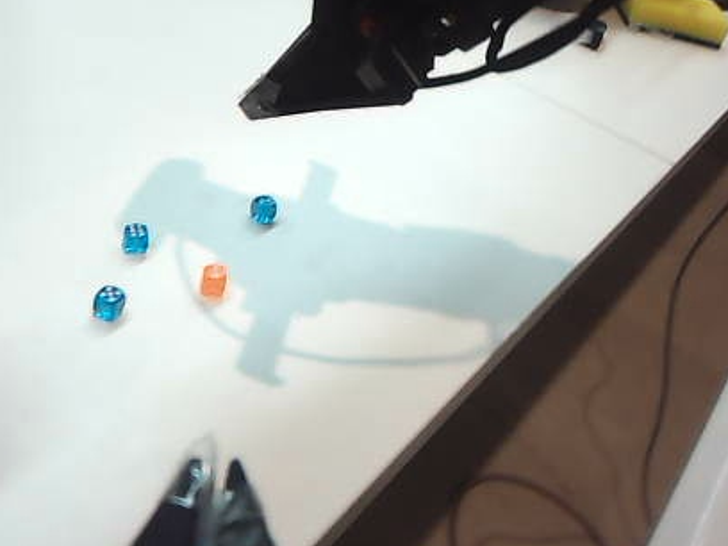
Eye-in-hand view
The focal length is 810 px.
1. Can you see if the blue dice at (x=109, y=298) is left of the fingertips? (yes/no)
Yes.
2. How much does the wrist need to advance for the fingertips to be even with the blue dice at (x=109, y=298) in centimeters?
Approx. 23.4cm.
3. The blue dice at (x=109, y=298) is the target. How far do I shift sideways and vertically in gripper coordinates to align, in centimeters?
7.7cm to the left; 15.6cm down.
